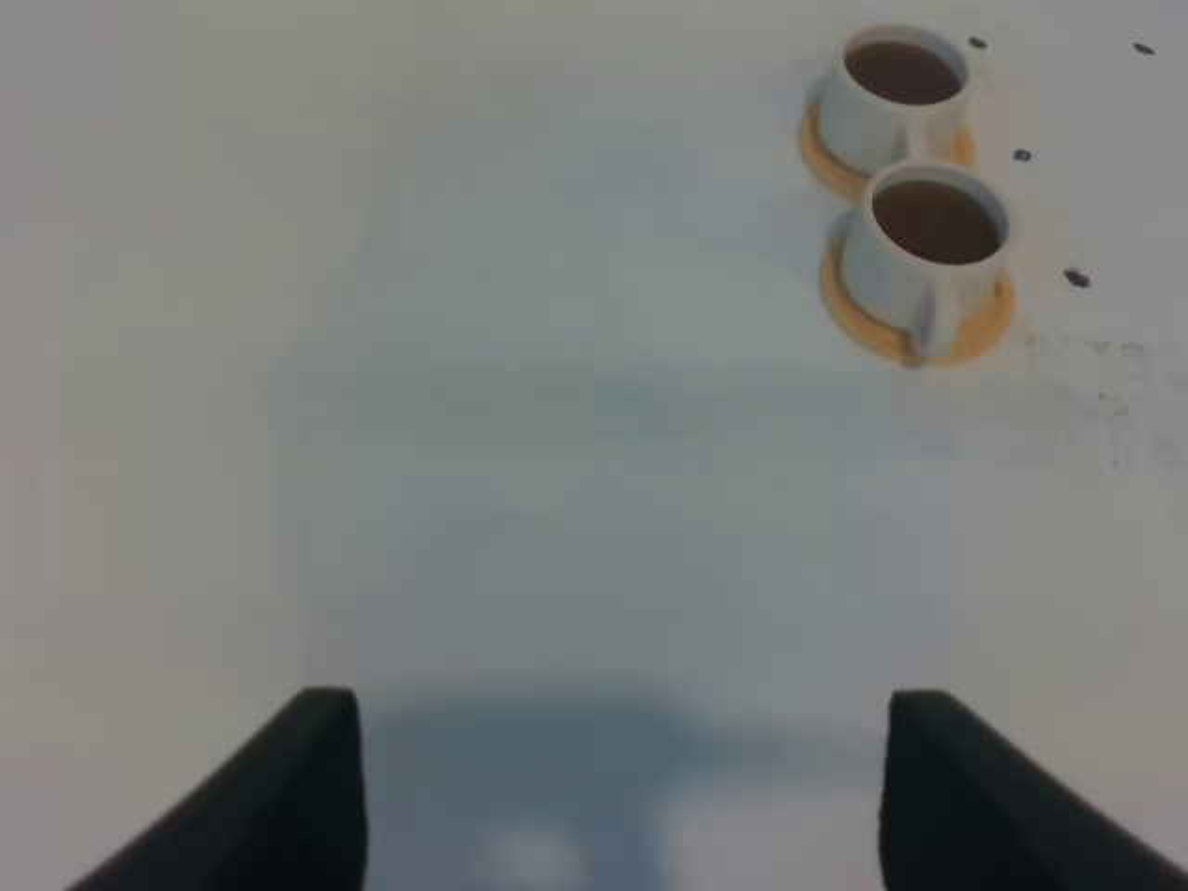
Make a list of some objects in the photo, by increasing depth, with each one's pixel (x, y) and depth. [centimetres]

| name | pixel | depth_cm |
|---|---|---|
| white coffee cup | [891, 284] | 39.6 |
| round wooden coaster | [977, 335] | 41.6 |
| white coffee cup | [867, 132] | 44.3 |
| round wooden coaster | [841, 179] | 46.1 |

